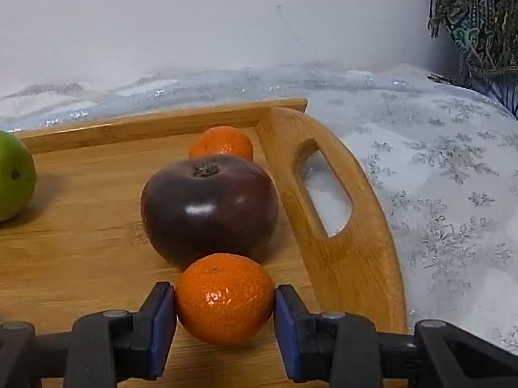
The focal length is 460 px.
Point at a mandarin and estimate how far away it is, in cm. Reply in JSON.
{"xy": [223, 298], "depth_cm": 13.4}
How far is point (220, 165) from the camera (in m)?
0.213
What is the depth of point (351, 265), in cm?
19.2
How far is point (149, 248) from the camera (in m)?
0.240
